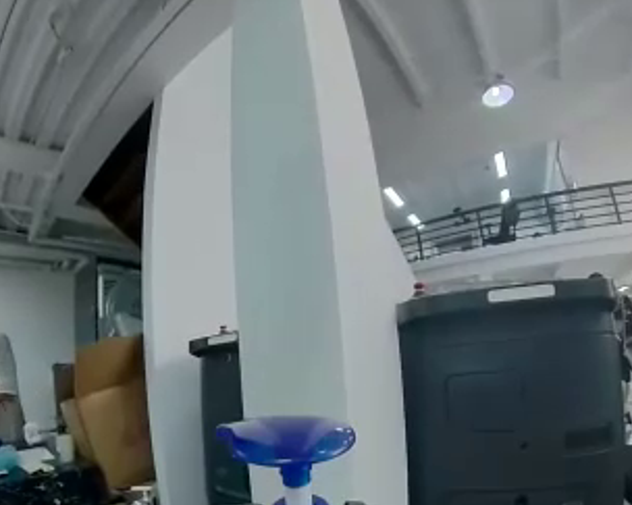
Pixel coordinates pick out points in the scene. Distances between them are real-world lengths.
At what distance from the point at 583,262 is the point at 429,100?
3411 millimetres

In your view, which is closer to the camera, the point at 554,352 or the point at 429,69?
the point at 554,352

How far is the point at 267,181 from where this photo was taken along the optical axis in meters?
0.56

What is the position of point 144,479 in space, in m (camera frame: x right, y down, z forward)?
(-0.761, 0.938, 1.006)

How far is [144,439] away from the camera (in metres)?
1.09

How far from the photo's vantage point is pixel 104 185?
2.31 meters

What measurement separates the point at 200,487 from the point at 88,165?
2181 mm

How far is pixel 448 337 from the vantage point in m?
0.61

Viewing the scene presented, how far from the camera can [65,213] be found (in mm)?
2373

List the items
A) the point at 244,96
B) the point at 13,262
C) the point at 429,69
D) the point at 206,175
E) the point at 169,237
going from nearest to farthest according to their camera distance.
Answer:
the point at 244,96
the point at 169,237
the point at 206,175
the point at 13,262
the point at 429,69

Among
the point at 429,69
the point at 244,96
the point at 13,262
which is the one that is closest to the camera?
the point at 244,96

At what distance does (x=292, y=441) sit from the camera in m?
0.09

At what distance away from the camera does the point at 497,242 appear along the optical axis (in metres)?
5.21

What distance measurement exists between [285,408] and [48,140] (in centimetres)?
264.2

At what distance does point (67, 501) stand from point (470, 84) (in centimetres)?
637.0

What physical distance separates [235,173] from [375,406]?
497 mm

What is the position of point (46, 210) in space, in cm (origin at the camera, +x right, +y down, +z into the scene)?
(-226.6, -50.6, 227.2)

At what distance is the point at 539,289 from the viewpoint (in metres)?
0.52

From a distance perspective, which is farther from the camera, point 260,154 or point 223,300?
point 223,300

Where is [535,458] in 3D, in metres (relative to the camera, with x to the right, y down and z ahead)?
(0.455, 0.377, 0.466)

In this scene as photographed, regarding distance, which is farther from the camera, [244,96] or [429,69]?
[429,69]

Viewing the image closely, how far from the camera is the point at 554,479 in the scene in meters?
0.44

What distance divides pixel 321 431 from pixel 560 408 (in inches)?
26.47
